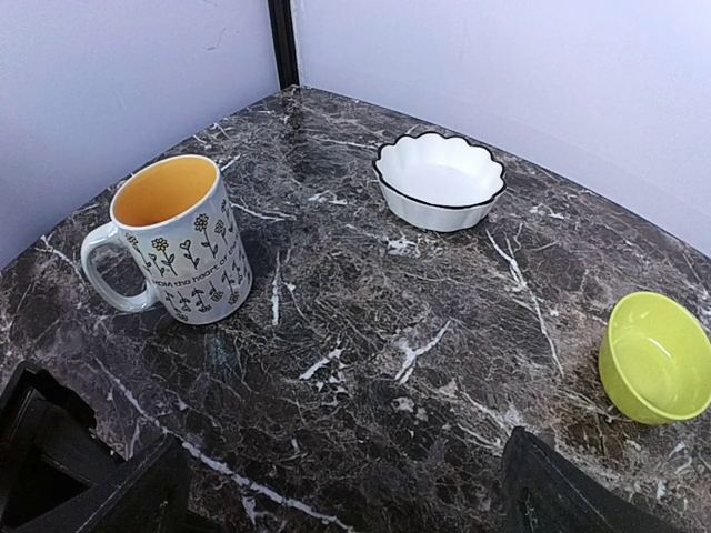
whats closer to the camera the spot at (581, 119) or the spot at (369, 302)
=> the spot at (369, 302)
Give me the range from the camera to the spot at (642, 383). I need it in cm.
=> ~23.7 centimetres
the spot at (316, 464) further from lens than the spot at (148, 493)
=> yes
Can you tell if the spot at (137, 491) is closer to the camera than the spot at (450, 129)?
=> yes
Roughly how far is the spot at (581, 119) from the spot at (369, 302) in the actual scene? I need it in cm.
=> ~36.6 centimetres
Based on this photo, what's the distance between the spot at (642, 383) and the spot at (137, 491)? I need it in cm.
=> ~34.0 centimetres
